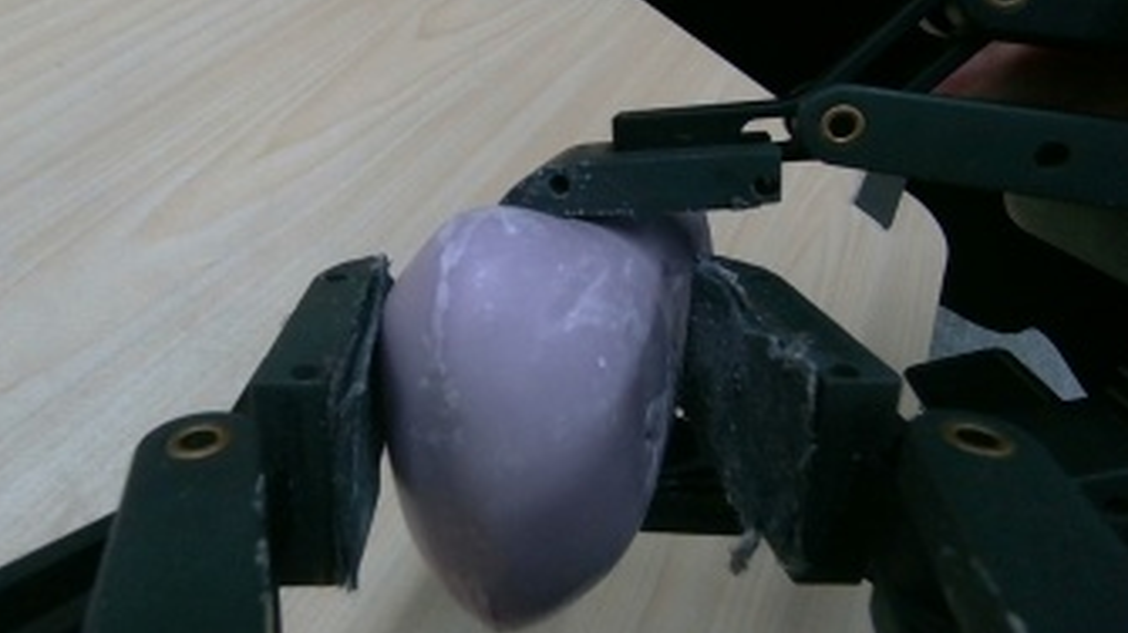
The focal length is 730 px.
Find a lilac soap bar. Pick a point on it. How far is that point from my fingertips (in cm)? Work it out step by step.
Where the fingertips would meet: pixel (547, 308), depth ≈ 11.4 cm
Lilac soap bar: pixel (537, 304), depth ≈ 8.6 cm
Ahead = object depth - fingertip depth = 8.6 - 11.4 = -2.8 cm
Right of the fingertips ≈ -0.4 cm
Down from the fingertips ≈ -0.2 cm
Total distance = sqrt(ahead^2 + right^2 + down^2) = sqrt((-2.8)^2 + (-0.4)^2 + (-0.2)^2) = 2.8 cm
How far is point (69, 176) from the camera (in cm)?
22.0
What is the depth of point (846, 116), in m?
0.093
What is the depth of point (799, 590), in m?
0.229
